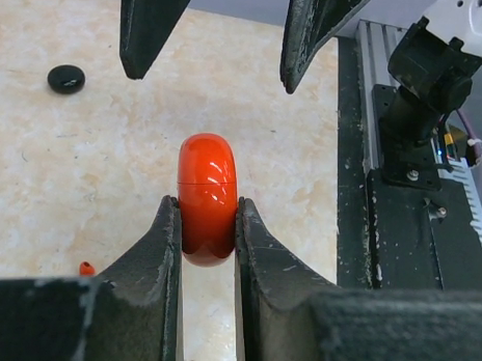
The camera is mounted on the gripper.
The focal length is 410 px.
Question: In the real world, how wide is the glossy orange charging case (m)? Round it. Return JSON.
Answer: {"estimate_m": 0.02}

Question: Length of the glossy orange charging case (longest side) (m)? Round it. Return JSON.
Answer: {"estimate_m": 0.04}

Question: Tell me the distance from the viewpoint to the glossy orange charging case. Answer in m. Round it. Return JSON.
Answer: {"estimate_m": 0.13}

